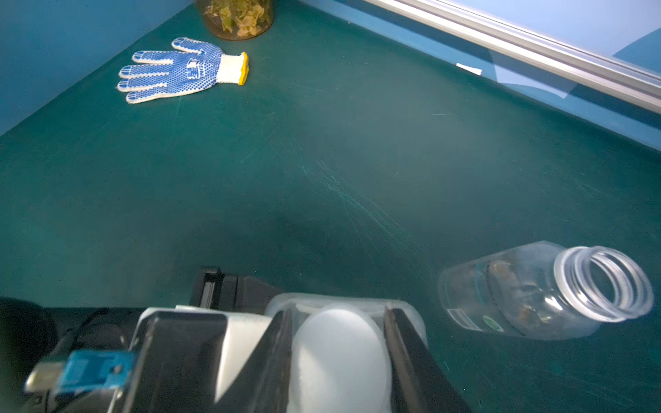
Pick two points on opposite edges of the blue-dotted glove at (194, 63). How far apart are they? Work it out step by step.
True size ~ 23.7 cm
Edges: (120, 77), (246, 54)
Size in pixels = sqrt((246 - 120)**2 + (77 - 54)**2) = 128 px
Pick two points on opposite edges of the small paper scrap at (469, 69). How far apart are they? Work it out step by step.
True size ~ 4.8 cm
Edges: (456, 66), (481, 72)
Size in pixels = sqrt((481 - 456)**2 + (72 - 66)**2) = 26 px
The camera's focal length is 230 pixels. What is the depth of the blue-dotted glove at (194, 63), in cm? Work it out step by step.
Depth = focal length * true size / size in pixels = 230 * 23.7 / 128 = 42.6 cm
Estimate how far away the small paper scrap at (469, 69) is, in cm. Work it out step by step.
Depth = focal length * true size / size in pixels = 230 * 4.8 / 26 = 42.5 cm
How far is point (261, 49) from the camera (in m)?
0.473
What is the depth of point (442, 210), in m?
0.336
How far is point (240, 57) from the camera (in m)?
0.444
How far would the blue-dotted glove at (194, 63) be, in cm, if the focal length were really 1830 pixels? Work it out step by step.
Depth = focal length * true size / size in pixels = 1830 * 23.7 / 128 = 338.8 cm
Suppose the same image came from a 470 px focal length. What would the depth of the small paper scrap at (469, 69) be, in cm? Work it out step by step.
Depth = focal length * true size / size in pixels = 470 * 4.8 / 26 = 86.8 cm
